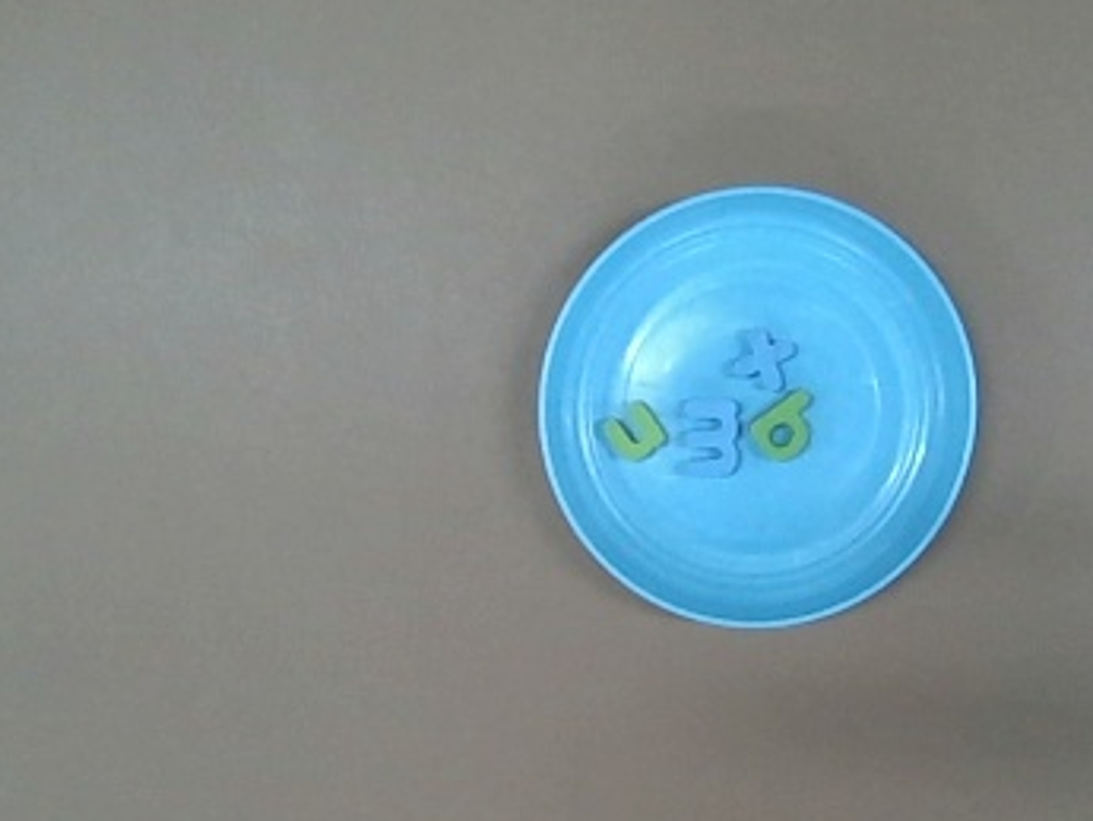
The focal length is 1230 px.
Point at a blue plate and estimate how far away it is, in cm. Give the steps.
Position in the image: (755, 378)
Edges: (603, 562), (914, 251)
Size in the image = √((914 − 603)² + (562 − 251)²) = 440 px
Actual size ≈ 20.0 cm
Depth = focal length × actual size / size in the image = 1230 × 20.0 / 440 = 55.9 cm
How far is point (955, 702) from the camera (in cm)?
61.1
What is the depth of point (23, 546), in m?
0.602
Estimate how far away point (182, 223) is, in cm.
57.4
